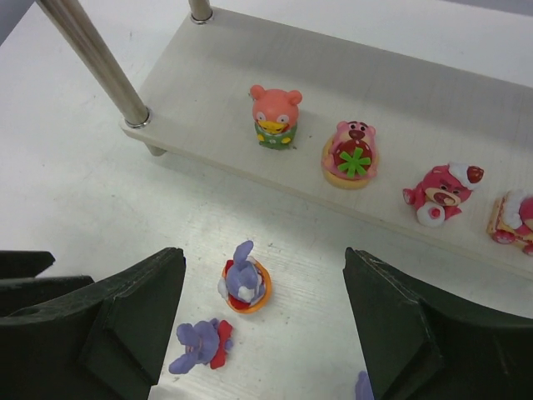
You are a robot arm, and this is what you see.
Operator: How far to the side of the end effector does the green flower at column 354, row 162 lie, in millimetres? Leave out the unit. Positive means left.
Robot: -74
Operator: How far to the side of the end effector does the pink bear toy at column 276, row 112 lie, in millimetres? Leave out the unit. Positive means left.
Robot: -13
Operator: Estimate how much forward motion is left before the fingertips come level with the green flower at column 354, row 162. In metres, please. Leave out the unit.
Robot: 0.109
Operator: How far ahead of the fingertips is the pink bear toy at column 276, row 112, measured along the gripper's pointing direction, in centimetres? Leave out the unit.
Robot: 15.2
